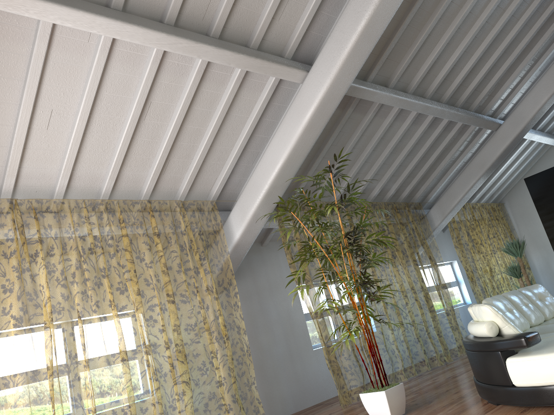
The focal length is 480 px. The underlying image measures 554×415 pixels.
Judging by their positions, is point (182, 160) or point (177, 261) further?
point (177, 261)

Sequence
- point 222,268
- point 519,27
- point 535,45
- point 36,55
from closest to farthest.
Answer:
point 36,55
point 519,27
point 535,45
point 222,268

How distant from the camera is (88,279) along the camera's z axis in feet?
34.7

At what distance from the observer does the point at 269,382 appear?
19.9 feet

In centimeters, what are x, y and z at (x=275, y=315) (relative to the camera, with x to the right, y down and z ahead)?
(-3, 147, 652)

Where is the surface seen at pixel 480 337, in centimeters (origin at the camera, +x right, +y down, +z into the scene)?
(173, 111, 409)

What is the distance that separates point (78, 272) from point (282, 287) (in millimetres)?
5938

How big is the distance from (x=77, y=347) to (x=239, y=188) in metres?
6.73

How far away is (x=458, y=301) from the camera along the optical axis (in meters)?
9.95

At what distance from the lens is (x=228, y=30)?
414cm

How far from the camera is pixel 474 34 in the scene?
19.3 feet

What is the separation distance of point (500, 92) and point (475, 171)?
128cm

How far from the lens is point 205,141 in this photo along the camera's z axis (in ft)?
15.8

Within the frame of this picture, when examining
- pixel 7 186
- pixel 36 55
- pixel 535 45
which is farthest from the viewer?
pixel 535 45

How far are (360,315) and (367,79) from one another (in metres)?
2.67

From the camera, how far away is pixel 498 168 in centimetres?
942

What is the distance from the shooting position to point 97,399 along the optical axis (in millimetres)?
9804

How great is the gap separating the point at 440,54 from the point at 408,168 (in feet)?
6.63

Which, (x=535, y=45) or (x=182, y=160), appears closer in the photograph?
(x=182, y=160)

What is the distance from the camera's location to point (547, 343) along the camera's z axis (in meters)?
3.67

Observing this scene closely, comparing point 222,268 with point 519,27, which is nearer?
point 519,27

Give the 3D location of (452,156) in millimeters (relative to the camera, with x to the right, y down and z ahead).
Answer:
(2896, -843, 7914)

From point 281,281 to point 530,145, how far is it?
5.98m
